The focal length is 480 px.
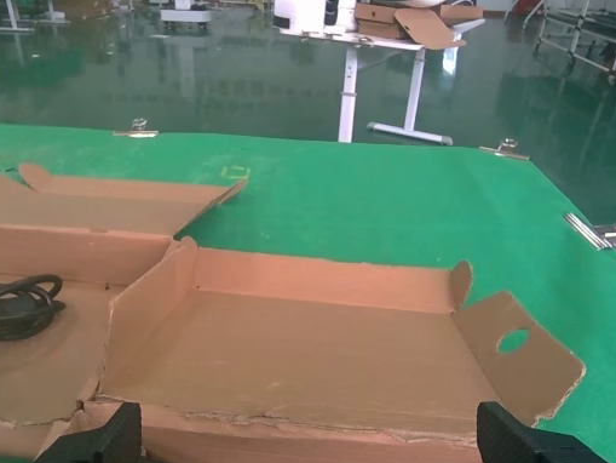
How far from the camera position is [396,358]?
34.2 centimetres

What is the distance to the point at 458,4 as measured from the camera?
1.60m

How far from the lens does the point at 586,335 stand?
0.39m

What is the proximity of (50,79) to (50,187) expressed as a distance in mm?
3208

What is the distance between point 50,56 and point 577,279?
4.25m

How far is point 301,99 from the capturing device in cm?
295.2

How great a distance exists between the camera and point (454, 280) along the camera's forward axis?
0.40 meters

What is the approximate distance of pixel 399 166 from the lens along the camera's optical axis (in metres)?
0.67

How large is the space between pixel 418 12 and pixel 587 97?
241.8 centimetres

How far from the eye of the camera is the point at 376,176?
63.6cm

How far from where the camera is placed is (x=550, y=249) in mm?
502

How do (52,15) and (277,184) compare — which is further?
(52,15)

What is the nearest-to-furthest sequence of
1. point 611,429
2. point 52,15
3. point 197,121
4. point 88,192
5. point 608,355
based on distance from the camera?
1. point 611,429
2. point 608,355
3. point 88,192
4. point 197,121
5. point 52,15

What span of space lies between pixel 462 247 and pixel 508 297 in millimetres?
158

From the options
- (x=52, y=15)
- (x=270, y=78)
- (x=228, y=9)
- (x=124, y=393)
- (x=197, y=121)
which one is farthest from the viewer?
(x=228, y=9)

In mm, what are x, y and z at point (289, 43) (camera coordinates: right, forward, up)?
(-166, 4243, 1698)

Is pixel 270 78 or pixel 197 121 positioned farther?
pixel 270 78

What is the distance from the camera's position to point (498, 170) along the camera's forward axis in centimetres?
67.5

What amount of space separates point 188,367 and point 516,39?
18.112 feet

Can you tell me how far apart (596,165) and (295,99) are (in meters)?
1.66

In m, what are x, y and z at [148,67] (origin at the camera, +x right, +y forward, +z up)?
(-1.209, 3.502, 1.243)

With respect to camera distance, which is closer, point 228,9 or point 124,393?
point 124,393

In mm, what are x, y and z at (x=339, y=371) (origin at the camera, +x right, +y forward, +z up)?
(21, 325, -95)
